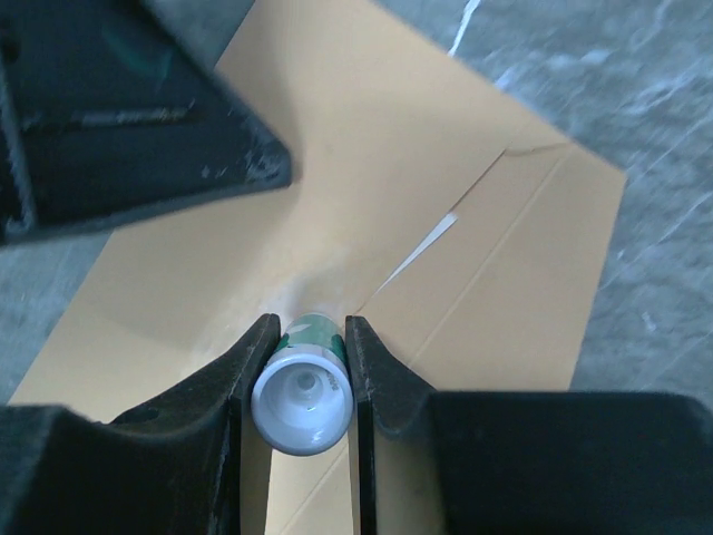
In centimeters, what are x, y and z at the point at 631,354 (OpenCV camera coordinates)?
(9.1, 2.9, 16.5)

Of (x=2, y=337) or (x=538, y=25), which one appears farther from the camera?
(x=2, y=337)

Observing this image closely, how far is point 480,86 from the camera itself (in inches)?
6.07

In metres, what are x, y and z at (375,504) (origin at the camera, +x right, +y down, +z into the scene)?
(0.002, 0.031, 0.063)

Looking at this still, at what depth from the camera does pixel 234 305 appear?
0.541 ft

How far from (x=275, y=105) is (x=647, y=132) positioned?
118mm

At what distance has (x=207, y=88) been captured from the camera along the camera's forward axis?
0.414 ft

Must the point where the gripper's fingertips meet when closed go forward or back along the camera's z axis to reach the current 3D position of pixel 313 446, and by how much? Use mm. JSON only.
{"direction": "back", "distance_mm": 47}

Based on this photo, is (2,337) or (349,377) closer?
(349,377)

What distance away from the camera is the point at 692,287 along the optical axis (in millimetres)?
161

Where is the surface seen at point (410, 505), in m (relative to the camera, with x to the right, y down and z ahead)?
(0.005, 0.024, 0.049)

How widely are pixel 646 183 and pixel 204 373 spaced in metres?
0.145

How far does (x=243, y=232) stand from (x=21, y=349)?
98 mm

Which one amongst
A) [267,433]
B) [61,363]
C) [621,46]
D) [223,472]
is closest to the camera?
[223,472]

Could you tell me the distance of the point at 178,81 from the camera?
120mm

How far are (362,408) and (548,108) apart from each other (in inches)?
4.81

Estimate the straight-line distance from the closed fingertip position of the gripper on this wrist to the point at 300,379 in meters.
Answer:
0.040

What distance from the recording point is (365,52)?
0.505 feet

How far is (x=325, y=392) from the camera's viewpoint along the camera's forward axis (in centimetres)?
10.9

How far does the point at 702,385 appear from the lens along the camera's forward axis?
16.5 centimetres

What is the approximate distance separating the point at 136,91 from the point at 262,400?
0.258ft

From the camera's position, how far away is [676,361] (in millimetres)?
164

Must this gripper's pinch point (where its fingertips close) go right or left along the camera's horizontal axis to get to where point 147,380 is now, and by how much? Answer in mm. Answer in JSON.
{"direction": "left", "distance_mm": 63}

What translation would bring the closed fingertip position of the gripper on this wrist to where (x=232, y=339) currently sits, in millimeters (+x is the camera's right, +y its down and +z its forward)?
(-31, 7, 17)

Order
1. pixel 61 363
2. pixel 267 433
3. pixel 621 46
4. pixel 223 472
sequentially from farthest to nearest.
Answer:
pixel 61 363 > pixel 621 46 > pixel 267 433 > pixel 223 472

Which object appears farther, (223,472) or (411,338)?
(411,338)
